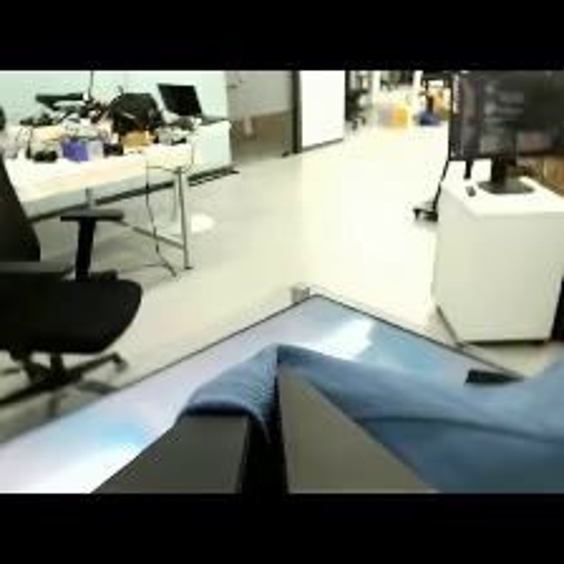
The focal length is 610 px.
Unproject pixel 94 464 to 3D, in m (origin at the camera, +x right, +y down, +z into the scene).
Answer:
(-0.283, 0.291, 1.015)

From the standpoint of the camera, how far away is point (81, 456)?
1032mm

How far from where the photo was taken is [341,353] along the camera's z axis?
1.334 m

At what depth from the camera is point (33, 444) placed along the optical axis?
106.1 cm

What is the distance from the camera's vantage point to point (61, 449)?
104.9 cm

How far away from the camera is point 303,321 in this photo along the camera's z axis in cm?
146.5

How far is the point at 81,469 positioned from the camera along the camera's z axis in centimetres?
100.4

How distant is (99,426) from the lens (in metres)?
1.105

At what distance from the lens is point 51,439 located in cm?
107.2

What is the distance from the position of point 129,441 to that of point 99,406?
0.424ft

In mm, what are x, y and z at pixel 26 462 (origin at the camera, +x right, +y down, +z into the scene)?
(-399, 287, 1019)

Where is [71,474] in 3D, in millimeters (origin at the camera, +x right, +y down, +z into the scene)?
(-314, 301, 992)

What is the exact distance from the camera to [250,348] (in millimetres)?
1355
